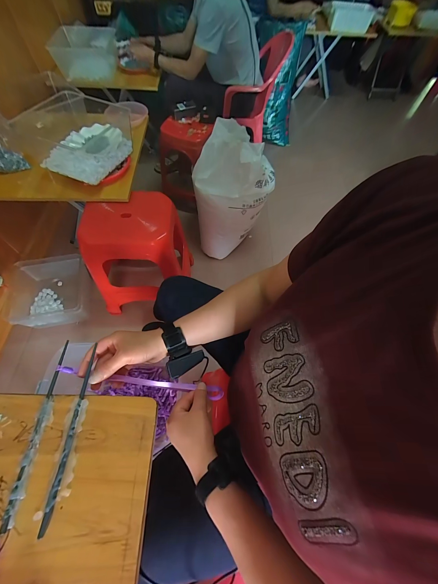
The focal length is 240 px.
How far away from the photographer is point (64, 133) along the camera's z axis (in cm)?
103.8

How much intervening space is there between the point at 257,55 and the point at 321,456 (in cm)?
198.8

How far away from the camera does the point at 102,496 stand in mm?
314

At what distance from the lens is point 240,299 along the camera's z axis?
0.427 metres

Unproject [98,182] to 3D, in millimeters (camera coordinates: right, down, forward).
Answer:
(-439, -396, 876)

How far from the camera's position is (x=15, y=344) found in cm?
110.2

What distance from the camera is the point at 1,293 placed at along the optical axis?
1.071m

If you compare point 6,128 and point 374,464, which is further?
point 6,128

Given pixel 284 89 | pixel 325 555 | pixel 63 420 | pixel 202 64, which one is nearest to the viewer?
pixel 325 555

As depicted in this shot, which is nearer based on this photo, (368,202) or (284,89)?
(368,202)

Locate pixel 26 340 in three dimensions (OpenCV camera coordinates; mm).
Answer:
(-897, 227, 1124)

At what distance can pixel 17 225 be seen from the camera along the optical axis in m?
1.124

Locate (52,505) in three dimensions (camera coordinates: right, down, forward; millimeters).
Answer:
(-209, 269, 304)

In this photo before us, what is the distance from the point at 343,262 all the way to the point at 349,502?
0.610 feet

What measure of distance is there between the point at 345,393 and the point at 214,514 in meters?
0.262

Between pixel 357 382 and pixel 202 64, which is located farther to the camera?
pixel 202 64

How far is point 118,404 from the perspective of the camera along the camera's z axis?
1.198ft

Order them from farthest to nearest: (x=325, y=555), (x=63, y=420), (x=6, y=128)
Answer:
(x=6, y=128) → (x=63, y=420) → (x=325, y=555)

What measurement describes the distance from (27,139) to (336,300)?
120.7 centimetres

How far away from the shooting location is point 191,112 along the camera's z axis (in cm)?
130.3

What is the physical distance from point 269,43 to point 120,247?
162.0 cm

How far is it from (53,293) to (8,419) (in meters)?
1.035

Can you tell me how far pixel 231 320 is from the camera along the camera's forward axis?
0.436 metres
